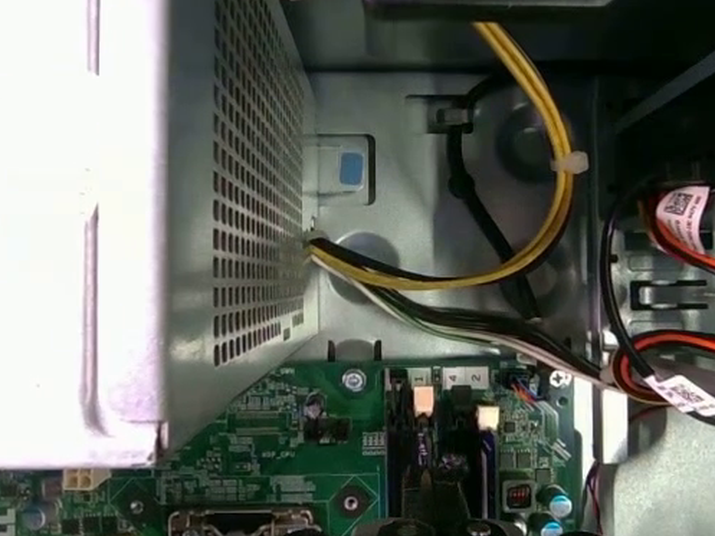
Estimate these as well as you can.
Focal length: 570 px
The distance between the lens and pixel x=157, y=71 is 64mm.
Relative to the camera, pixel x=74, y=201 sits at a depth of 63mm.
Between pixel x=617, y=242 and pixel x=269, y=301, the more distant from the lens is pixel x=617, y=242.
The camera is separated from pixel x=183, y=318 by 70mm.
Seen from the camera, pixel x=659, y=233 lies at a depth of 153mm.
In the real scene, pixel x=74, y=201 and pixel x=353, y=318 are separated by 156mm, point to point.
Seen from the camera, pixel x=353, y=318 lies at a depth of 214mm.
